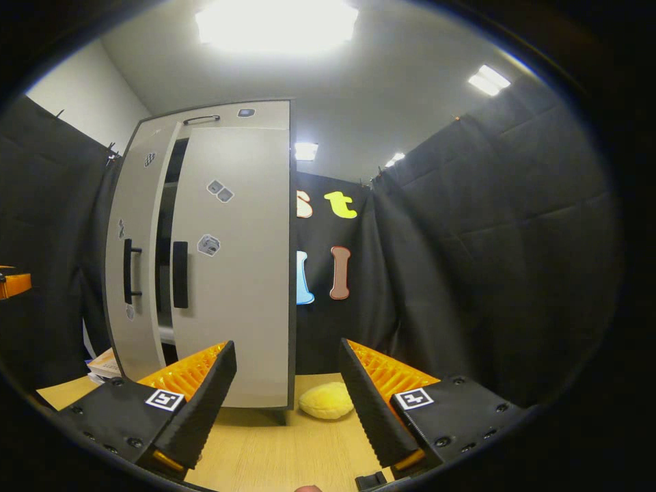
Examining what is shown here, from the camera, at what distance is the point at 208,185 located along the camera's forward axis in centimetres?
42.3

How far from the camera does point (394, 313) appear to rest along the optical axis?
3.582 ft

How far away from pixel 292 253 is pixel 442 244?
75.3 cm

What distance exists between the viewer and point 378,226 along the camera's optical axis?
1.28 metres

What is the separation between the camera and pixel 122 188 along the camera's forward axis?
369 millimetres

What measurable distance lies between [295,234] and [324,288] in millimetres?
606

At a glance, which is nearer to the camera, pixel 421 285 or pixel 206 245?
pixel 206 245

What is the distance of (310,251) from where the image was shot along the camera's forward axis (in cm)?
101.9

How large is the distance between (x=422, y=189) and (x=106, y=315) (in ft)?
4.54

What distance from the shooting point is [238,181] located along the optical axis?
0.45 metres

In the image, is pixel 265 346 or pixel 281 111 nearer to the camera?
pixel 265 346

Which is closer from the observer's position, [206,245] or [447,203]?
[206,245]

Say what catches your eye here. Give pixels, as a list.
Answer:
- table (272, 458)

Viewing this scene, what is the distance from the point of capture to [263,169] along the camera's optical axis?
0.47 meters

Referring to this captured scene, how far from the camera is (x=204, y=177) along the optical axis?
0.42 m

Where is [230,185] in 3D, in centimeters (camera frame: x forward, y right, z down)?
(43.8, -21.6, -16.0)

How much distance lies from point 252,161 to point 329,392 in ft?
2.54

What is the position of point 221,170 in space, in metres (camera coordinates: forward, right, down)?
(0.437, -0.242, -0.207)
